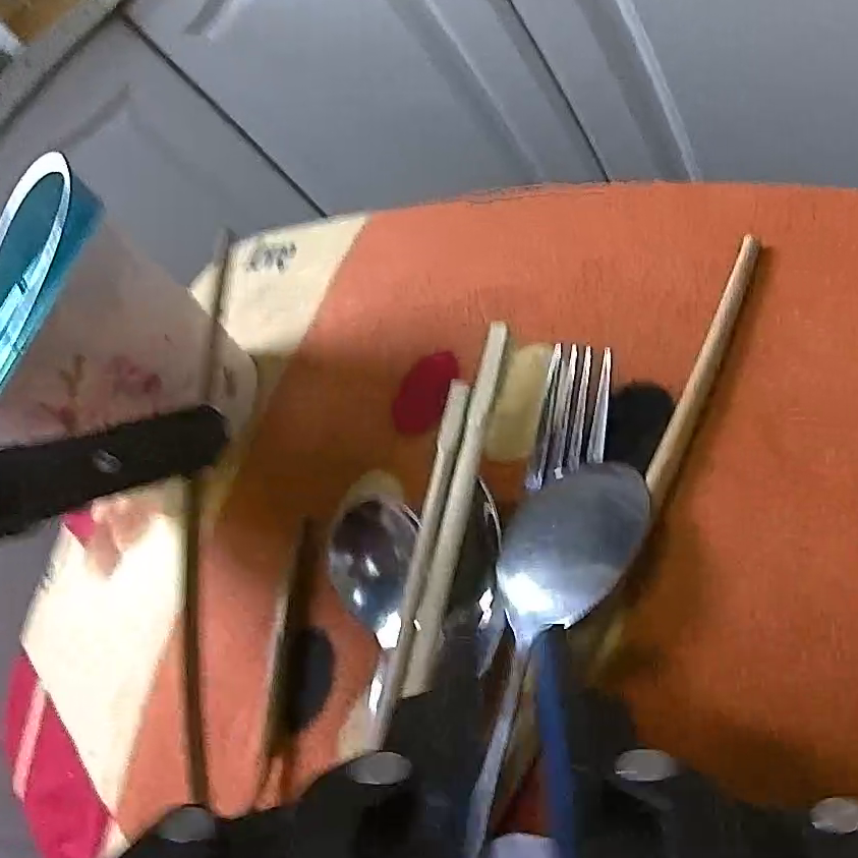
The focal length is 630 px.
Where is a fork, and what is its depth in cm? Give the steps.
Location: (572, 432)
Endpoints: (539, 414), (606, 427)
Size in the image = √((606 - 539)² + (427 - 414)²) = 68 px
Physical size ≈ 2.1 cm
Depth = focal length × physical size / size in the image = 630 × 2.1 / 68 = 19.5 cm
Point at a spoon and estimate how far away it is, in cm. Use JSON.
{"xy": [572, 542], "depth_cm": 15.2}
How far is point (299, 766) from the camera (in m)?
0.179
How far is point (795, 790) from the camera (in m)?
0.115
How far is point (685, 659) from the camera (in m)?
0.141
